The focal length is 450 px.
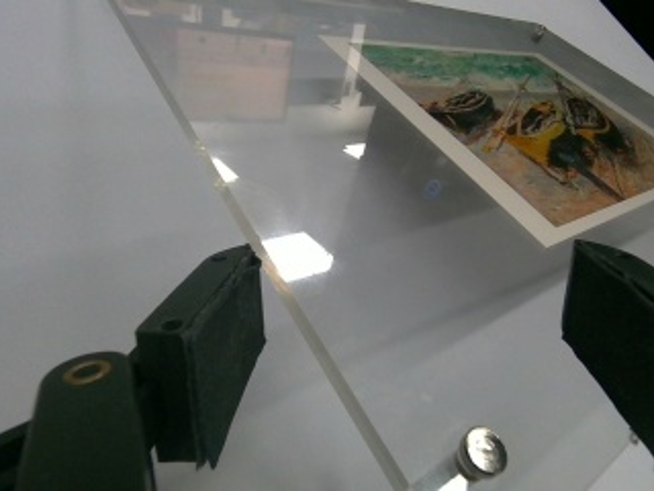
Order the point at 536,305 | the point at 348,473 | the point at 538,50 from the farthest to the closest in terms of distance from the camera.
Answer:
the point at 538,50
the point at 536,305
the point at 348,473

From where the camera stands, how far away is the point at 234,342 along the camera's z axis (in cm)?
8.2

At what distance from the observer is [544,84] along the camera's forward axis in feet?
0.77

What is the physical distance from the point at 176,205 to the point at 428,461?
0.380 ft

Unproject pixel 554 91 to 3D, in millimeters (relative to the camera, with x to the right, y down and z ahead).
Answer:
(125, -85, 233)

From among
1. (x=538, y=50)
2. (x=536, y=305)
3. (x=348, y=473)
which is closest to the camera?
(x=348, y=473)

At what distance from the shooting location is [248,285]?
0.291ft

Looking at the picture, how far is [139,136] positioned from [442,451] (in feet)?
0.49

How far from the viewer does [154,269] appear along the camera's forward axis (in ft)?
0.46

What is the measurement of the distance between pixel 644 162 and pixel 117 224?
231mm

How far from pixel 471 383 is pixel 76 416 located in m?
0.14

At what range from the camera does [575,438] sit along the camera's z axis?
163 mm

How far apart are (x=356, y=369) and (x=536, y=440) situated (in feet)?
0.25

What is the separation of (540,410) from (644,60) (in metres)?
0.49

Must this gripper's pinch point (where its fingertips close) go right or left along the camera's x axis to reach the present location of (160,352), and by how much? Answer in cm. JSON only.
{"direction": "left", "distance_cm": 4.3}

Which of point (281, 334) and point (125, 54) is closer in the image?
point (281, 334)

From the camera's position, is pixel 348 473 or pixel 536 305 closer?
pixel 348 473

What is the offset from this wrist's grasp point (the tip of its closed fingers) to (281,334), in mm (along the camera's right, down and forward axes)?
(-34, 21, 30)

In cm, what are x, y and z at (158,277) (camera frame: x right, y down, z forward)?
(-5.0, 0.9, 13.8)

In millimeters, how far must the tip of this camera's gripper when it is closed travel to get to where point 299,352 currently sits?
49

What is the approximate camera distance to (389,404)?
14.1cm

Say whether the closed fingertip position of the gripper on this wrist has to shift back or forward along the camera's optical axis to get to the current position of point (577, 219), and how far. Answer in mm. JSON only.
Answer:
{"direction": "forward", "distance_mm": 29}

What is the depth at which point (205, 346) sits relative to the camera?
69 mm

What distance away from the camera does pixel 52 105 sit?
15.5 cm

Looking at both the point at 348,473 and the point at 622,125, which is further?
the point at 622,125

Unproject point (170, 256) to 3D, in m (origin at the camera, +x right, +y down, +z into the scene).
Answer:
(-0.048, 0.003, 0.143)

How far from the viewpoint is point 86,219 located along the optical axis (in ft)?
0.46
